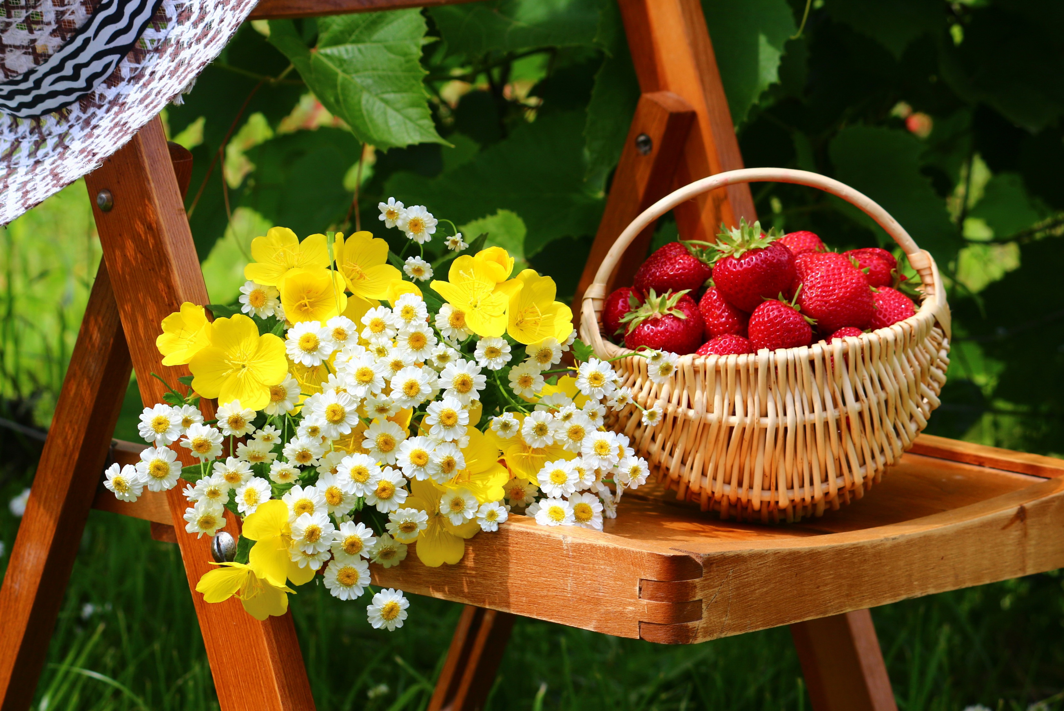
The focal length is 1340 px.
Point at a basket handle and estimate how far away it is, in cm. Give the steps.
Location: (779, 178)
Endpoints: (622, 232), (929, 255)
Span in pixels = √((929 - 622)² + (255 - 232)²) = 308 px
Real span ≈ 14.8 cm
Distance = focal length × real span / span in pixels = 1340 × 14.8 / 308 = 64.4 cm
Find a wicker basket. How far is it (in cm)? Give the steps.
Location: (784, 392)
Endpoints: (609, 424), (947, 360)
Span in pixels = √((947 - 609)² + (424 - 360)²) = 344 px
Real span ≈ 15.8 cm
Distance = focal length × real span / span in pixels = 1340 × 15.8 / 344 = 61.5 cm
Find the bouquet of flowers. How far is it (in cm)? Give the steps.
Location: (377, 412)
Endpoints: (109, 471), (662, 369)
Span in pixels = √((662 - 109)² + (471 - 369)²) = 562 px
Real span ≈ 23.7 cm
Distance = focal length × real span / span in pixels = 1340 × 23.7 / 562 = 56.5 cm
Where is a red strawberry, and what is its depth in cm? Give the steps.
Location: (751, 266)
Endpoints: (729, 230), (771, 298)
Span in pixels = √((771 - 729)² + (298 - 230)²) = 80 px
Real span ≈ 3.8 cm
Distance = focal length × real span / span in pixels = 1340 × 3.8 / 80 = 63.6 cm
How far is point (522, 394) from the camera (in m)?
0.594
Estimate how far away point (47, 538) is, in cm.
67.4
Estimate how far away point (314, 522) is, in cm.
53.5
